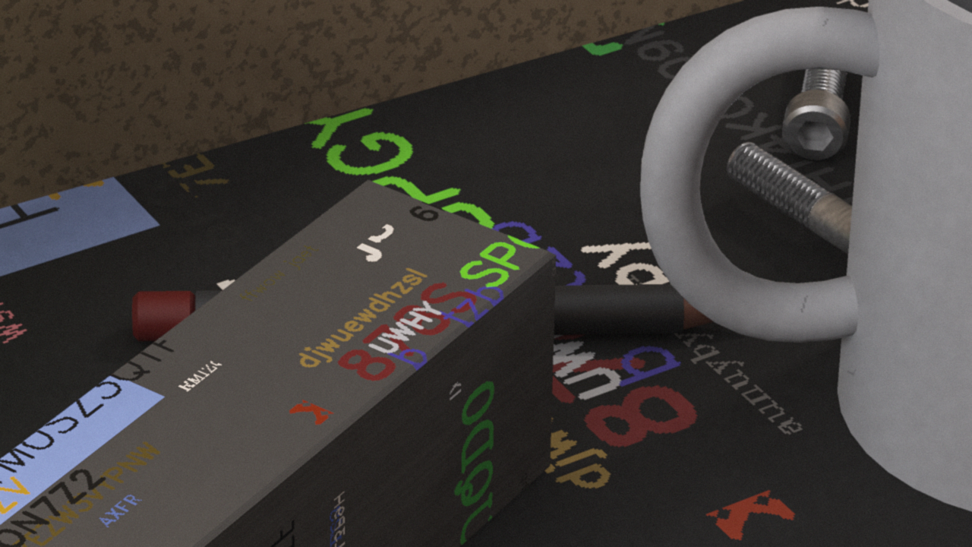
[request] Quick one: depth of the bolt at (818,116) in mm? A rough figure will do.
[reply] 723 mm.
[request] Quick one: depth of the mug at (893,224) in mm? A rough figure will do.
[reply] 627 mm.
[request] Quick one: depth of the surface at (959,0) in mm? A rough figure will do.
[reply] 654 mm.
[request] Quick one: depth of the surface at (753,333) in mm? A rough figure will do.
[reply] 648 mm.
[request] Quick one: depth of the surface at (359,480) in mm? A rough figure will do.
[reply] 596 mm.
[request] Quick one: depth of the surface at (178,103) in mm? A rough figure will do.
[reply] 721 mm.
[request] How far is it from the surface at (359,480) over to the bolt at (818,116) in mm? A rough figure will do.
[reply] 163 mm.
